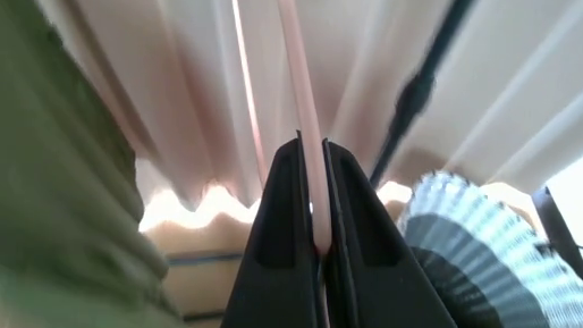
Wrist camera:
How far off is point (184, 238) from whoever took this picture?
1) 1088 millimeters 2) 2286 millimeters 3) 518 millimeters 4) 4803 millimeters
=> 1)
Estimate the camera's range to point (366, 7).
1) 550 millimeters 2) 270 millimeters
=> 1)
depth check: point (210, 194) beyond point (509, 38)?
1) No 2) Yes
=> 2)
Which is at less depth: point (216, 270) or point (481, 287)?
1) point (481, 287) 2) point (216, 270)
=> 1)
